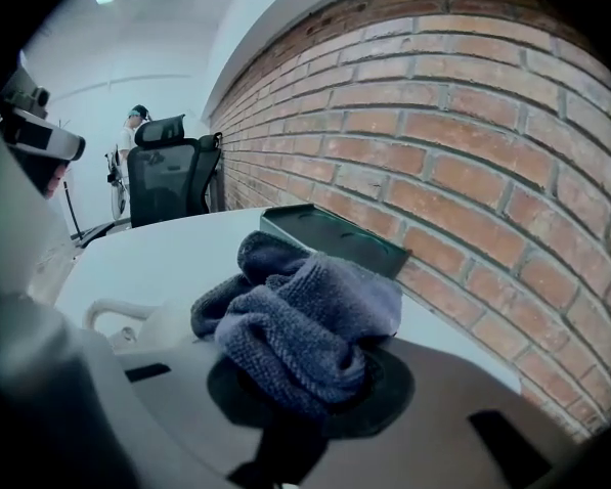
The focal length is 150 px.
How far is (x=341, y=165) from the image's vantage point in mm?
308

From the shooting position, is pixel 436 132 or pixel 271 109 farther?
pixel 271 109

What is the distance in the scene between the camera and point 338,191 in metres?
0.331

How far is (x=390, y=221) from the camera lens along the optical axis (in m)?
0.252

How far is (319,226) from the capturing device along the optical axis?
28.2 centimetres

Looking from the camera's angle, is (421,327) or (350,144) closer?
(421,327)

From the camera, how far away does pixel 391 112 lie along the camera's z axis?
19.7 cm

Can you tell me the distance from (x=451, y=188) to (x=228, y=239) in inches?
16.81

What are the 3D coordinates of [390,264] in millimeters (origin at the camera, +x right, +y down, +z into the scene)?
(122, 29, 204)

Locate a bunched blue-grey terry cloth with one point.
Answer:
(296, 327)

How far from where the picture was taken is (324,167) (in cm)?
34.5

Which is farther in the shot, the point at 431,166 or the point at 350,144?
the point at 350,144

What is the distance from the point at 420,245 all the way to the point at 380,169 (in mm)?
150

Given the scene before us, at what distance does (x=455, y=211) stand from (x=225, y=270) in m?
0.375

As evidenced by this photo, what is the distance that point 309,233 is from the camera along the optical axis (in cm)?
25.2

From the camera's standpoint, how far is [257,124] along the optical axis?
58.1 centimetres

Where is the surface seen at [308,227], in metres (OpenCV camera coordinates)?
(0.005, -0.030, 0.271)

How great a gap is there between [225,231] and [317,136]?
329 millimetres
